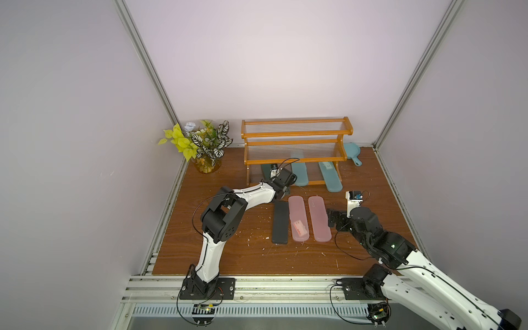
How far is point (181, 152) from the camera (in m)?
0.903
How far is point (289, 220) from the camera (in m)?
0.917
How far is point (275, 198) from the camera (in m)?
0.725
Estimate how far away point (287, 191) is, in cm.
90.6
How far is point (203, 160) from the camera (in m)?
1.020
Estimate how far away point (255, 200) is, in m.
0.621
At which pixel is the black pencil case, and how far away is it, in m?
(280, 213), 0.924 m
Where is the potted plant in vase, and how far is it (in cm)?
(205, 142), 90.4 cm
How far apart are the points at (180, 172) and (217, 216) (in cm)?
74.1
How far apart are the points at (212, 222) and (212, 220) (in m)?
0.008
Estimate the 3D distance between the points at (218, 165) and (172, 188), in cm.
27.8
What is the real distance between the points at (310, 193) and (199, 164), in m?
0.604
